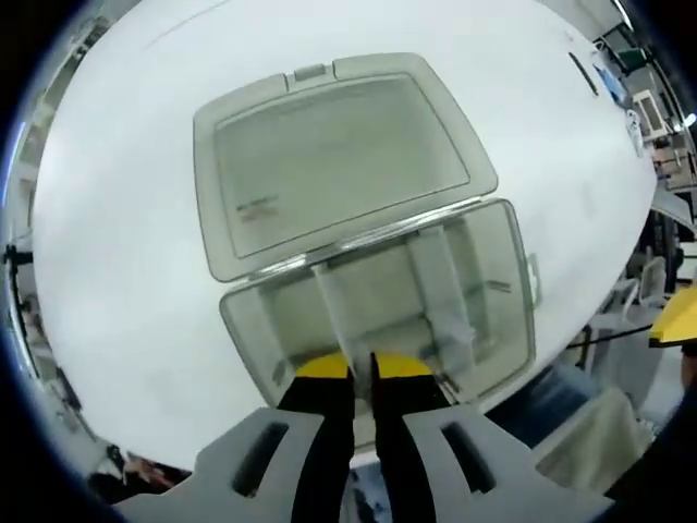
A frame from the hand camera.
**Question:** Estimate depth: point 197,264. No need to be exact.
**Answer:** That's 134 mm.

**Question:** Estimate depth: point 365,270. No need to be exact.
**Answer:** That's 146 mm.

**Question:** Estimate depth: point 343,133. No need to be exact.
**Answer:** That's 126 mm.

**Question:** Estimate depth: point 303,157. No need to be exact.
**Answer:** That's 122 mm.

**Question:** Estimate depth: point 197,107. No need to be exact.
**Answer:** That's 129 mm.

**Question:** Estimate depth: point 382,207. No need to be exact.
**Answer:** That's 125 mm.

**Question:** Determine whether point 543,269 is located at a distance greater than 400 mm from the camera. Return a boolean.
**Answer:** false

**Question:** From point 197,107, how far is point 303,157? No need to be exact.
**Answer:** Close to 123 mm.

